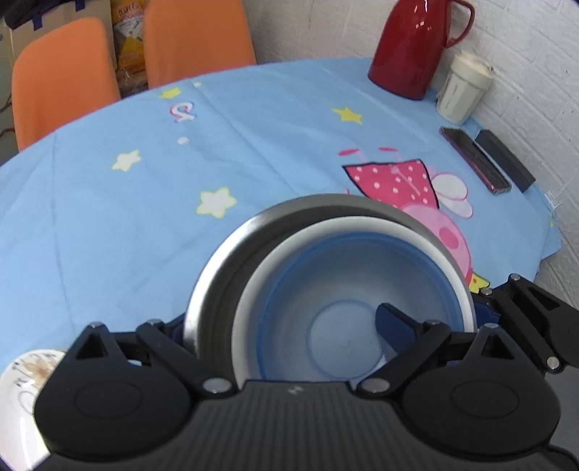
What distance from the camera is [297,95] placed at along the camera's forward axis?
389 mm

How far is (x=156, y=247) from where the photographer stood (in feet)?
0.689

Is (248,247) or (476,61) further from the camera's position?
(476,61)

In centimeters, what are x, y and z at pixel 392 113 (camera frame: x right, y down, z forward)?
(16.5, -22.3, 41.4)

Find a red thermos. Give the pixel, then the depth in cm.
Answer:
(413, 47), 38.7 cm

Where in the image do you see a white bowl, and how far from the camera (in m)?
(362, 223), 0.130 m

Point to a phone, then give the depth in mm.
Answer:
(474, 163), 368 mm

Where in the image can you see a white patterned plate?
(22, 380)

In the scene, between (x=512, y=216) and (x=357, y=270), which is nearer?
(x=357, y=270)

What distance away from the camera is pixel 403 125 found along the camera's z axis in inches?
15.56

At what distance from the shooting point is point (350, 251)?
0.135 m

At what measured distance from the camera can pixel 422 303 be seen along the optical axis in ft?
0.463

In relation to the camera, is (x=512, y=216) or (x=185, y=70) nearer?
(x=512, y=216)

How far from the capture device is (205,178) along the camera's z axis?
0.857ft

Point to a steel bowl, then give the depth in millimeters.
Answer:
[232, 254], 121 millimeters

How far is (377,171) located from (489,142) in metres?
0.314

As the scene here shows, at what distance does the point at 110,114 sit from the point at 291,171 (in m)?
0.304

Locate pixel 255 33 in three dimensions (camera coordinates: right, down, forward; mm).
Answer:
(-187, -899, 903)

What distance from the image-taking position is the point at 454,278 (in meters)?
0.128

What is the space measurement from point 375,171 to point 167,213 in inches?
9.36

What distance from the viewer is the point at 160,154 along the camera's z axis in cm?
27.1

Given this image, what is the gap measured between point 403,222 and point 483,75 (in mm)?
453

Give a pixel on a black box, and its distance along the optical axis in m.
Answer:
(507, 163), 0.386 m
